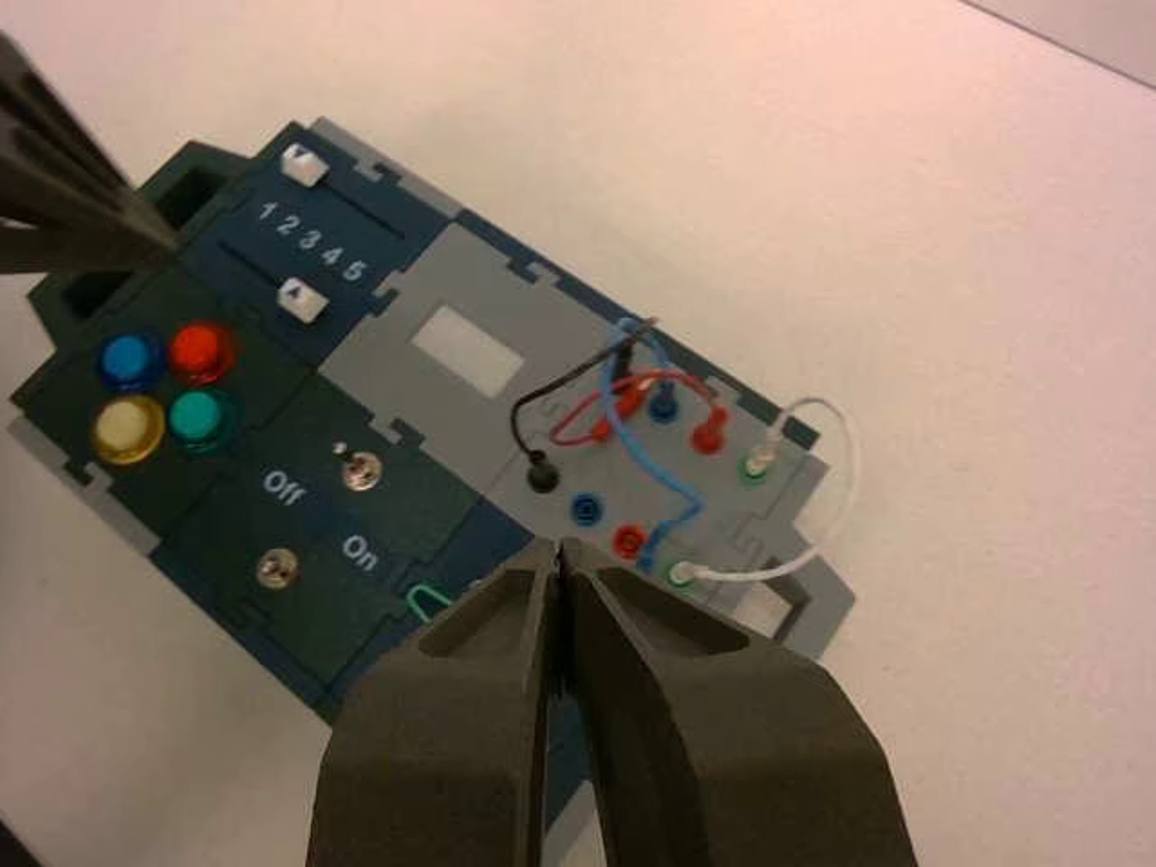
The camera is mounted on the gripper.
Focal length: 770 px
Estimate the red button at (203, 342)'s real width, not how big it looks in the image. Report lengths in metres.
About 0.029 m
